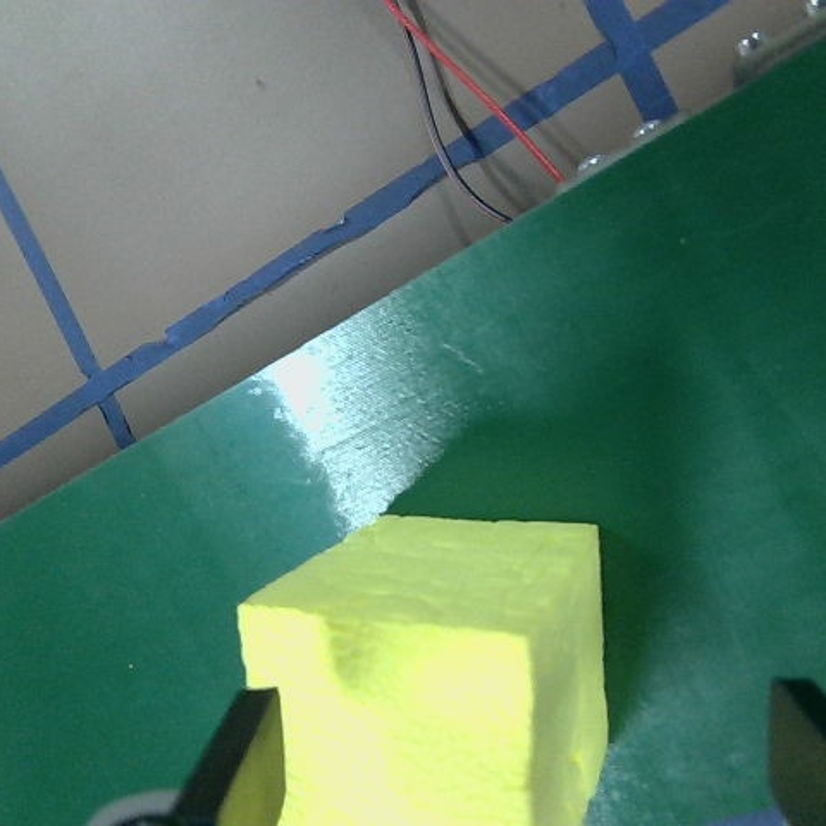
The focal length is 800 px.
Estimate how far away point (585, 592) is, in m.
0.174
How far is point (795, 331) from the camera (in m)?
0.167
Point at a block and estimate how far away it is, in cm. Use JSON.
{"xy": [443, 673], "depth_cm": 14.4}
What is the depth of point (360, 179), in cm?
27.0
